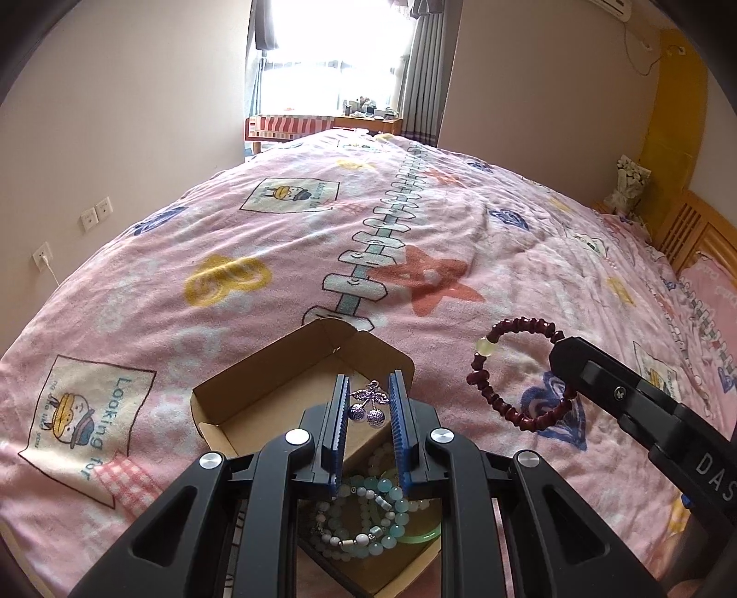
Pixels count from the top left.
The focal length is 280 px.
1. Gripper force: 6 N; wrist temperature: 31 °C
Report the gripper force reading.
6 N
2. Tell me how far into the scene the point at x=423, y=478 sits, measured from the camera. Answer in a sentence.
Relative to the camera, the point at x=423, y=478 sits at a depth of 66mm.
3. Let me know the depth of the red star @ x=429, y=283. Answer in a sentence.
The red star @ x=429, y=283 sits 398mm from the camera.
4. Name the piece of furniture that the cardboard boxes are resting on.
A bed
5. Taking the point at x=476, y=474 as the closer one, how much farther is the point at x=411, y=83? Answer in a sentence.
The depth gap between the point at x=476, y=474 and the farther point at x=411, y=83 is 1620mm.
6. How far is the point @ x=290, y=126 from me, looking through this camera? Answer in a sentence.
Relative to the camera, the point @ x=290, y=126 sits at a depth of 1655mm.
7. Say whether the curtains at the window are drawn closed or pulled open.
The curtains are pulled open to the sides.
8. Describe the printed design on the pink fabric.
It has colourful printed shapes such as stars, along with cartoon patches with writing.
